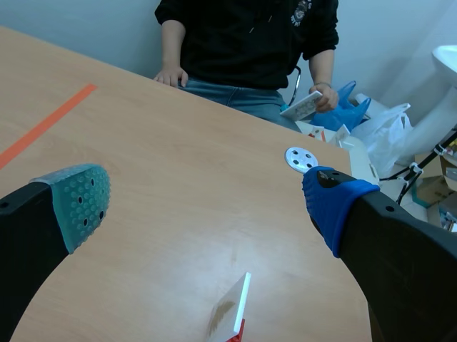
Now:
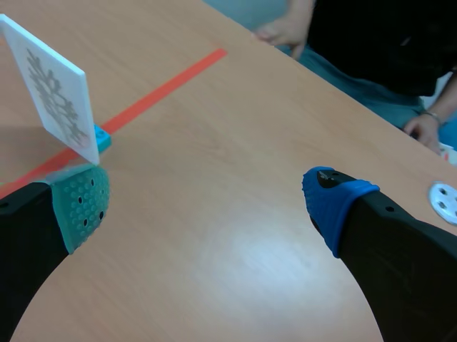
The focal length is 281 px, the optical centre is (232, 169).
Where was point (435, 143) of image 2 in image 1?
[297, 123]
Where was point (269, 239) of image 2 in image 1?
[162, 223]
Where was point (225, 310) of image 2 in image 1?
[134, 287]
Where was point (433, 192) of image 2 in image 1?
[288, 155]
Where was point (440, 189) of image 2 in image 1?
[293, 151]
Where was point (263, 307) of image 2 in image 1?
[167, 275]
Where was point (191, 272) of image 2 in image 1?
[97, 267]
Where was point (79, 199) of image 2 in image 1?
on the gripper
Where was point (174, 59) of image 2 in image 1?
[45, 101]
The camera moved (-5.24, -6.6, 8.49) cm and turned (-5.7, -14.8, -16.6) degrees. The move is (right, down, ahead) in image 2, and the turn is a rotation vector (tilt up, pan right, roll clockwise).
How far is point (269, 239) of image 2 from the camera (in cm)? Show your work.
Same point in image 1: (162, 223)
Lens distortion: small
Corrected for the turn = (162, 223) rotated by (5.7, 14.8, 16.6) degrees = (228, 182)
Shift in y = 182 - 239 = -57 px
Pixels from centre = 182 - 169 = 13 px
Depth = (focal length * move down - pixels from centre * move ahead) / shift = (281 * (-6.6) - 13 * 8.49) / (-57) = (-1854.6 - 110.37) / (-57) = -1964.97 / (-57) = 34.5 cm
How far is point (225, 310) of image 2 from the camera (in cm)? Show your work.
Same point in image 1: (134, 287)
Lens distortion: small
Corrected for the turn = (134, 287) rotated by (5.7, 14.8, 16.6) degrees = (189, 230)
Shift in y = 230 - 310 = -80 px
Pixels from centre = 230 - 169 = 61 px
Depth = (focal length * move down - pixels from centre * move ahead) / shift = (281 * (-6.6) - 61 * 8.49) / (-80) = (-1854.6 - 517.89) / (-80) = -2372.49 / (-80) = 29.7 cm
